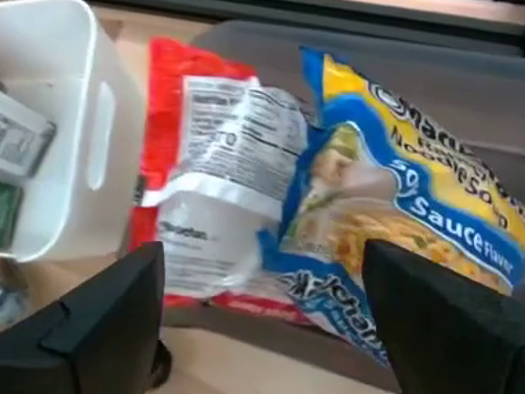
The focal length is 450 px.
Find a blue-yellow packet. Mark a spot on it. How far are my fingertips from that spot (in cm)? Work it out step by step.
Where the fingertips would meet: at (274, 265), depth ≈ 10.9 cm
Blue-yellow packet: at (393, 183), depth ≈ 16.1 cm
Ahead = object depth − fingertip depth = 16.1 − 10.9 = 5.2 cm
Right of the fingertips ≈ 4.8 cm
Down from the fingertips ≈ -2.0 cm
Total distance = √(ahead² + right² + down²) = √(5.2² + 4.8² + (-2.0)²) = 7.4 cm
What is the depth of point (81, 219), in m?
0.222
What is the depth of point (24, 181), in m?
0.303
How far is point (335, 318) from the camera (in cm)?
17.4
